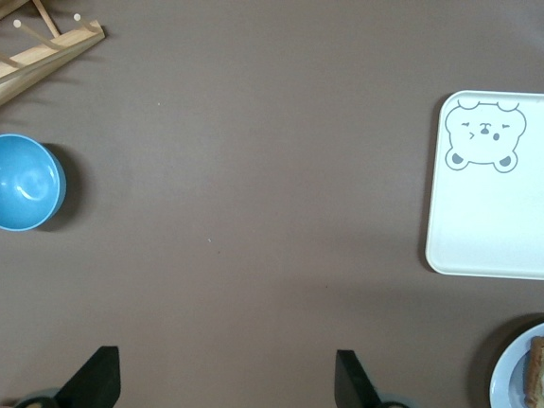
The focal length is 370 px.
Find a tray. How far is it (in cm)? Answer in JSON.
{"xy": [489, 227], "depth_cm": 54.3}
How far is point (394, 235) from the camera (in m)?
0.551
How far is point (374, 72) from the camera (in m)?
0.528
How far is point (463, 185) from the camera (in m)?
0.538
